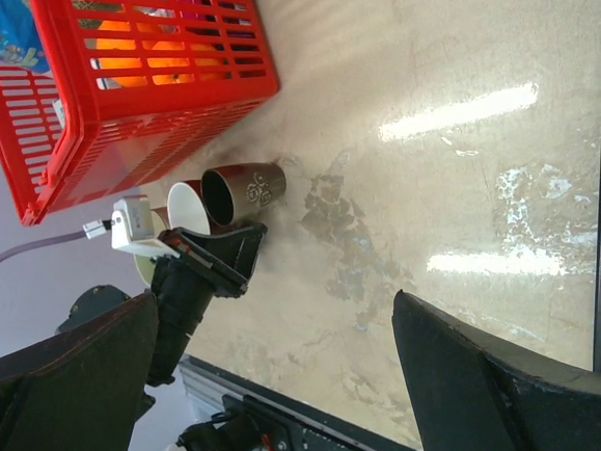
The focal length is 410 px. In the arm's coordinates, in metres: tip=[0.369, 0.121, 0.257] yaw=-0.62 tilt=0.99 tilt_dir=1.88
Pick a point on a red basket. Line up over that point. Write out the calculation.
Red basket: at (125, 136)
Going straight down, the gripper lands at: (534, 203)
Offset right in the picture: about -0.300 m
Offset up in the picture: about 0.040 m
Picture right, in the arm's axes = (cos(yaw), sin(yaw)) = (cos(-0.62), sin(-0.62)) = (0.814, -0.581)
Picture up, in the arm's axes = (-sin(yaw), cos(yaw)) = (0.581, 0.814)
Move = offset right * picture right + offset up * picture up = -0.300 * (0.814, -0.581) + 0.040 * (0.581, 0.814) = (-0.221, 0.207) m
Target = tip + move = (0.369, 0.121) + (-0.221, 0.207) = (0.148, 0.328) m
Length of the move = sqrt((-0.221)^2 + 0.207^2) = 0.303 m
Lined up already (within 0.02 m)? 0.303 >= 0.02, so no
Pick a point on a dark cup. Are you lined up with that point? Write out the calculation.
Dark cup: at (238, 191)
Going straight down, the gripper lands at: (534, 203)
Offset right in the picture: about -0.257 m
Offset up in the picture: about -0.020 m (measured in the arm's xy plane; from this camera angle, the point appears above the landing spot)
Picture right, in the arm's axes = (cos(yaw), sin(yaw)) = (cos(-0.62), sin(-0.62)) = (0.814, -0.581)
Picture up, in the arm's axes = (-sin(yaw), cos(yaw)) = (0.581, 0.814)
Move = offset right * picture right + offset up * picture up = -0.257 * (0.814, -0.581) + (-0.020) * (0.581, 0.814) = (-0.221, 0.133) m
Target = tip + move = (0.369, 0.121) + (-0.221, 0.133) = (0.148, 0.254) m
Length of the move = sqrt((-0.221)^2 + 0.133^2) = 0.258 m
Lined up (within 0.02 m)? 0.258 >= 0.02, so no
